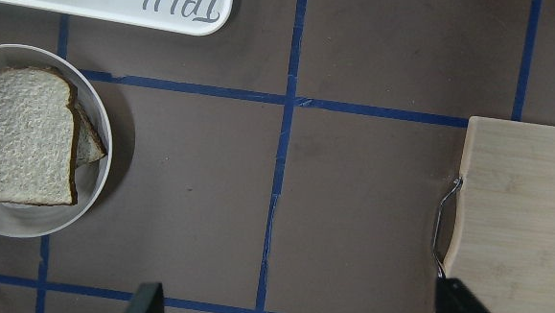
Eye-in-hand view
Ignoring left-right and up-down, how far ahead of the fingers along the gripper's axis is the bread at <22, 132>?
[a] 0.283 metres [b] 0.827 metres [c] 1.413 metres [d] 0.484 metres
a

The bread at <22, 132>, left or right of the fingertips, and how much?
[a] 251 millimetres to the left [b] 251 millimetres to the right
a

